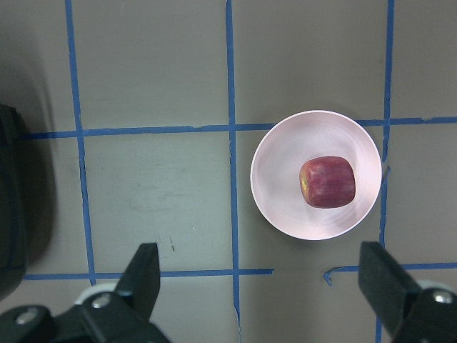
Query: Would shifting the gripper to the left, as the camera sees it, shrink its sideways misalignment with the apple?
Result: no
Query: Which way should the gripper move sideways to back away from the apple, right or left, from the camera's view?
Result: left
